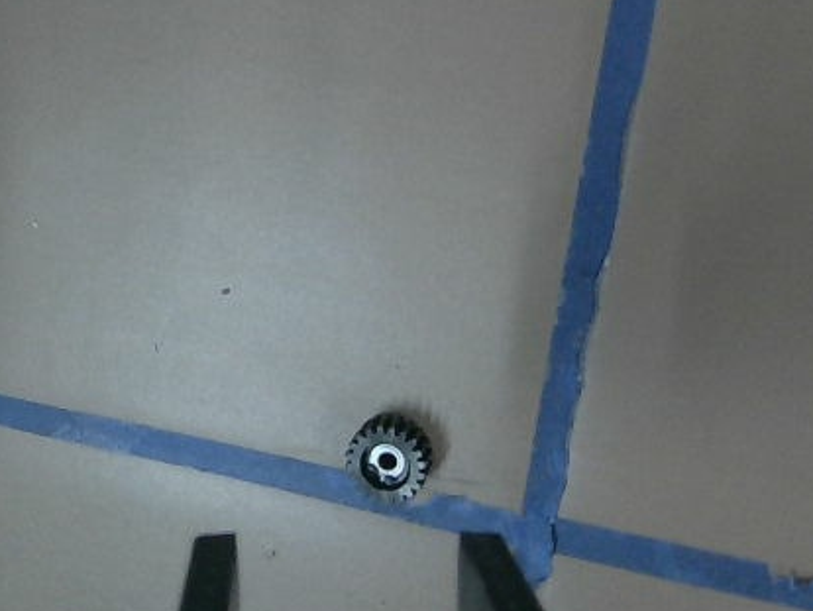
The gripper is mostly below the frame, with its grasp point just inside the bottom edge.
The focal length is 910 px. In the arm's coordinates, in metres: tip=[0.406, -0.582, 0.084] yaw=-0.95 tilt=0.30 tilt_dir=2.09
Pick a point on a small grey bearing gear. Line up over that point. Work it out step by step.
Small grey bearing gear: pixel (389, 450)
Spot straight below the gripper: (418, 455)
Error right in the image ≈ -0.008 m
Error up in the image ≈ 0.001 m
Image right, in the arm's axes = (cos(yaw), sin(yaw)) = (cos(-0.95), sin(-0.95)) = (0.582, -0.813)
Image up, in the arm's axes = (-sin(yaw), cos(yaw)) = (0.813, 0.582)
Move = error right × image right + error up × image up = -0.008 × (0.582, -0.813) + 0.001 × (0.813, 0.582) = (-0.004, 0.007) m
Goal = tip + move = (0.406, -0.582) + (-0.004, 0.007) = (0.402, -0.575) m
Length of the move = √((-0.004)² + 0.007²) = 0.008 m
Lined up to begin with (within 0.02 m)? 0.008 < 0.02, so yes
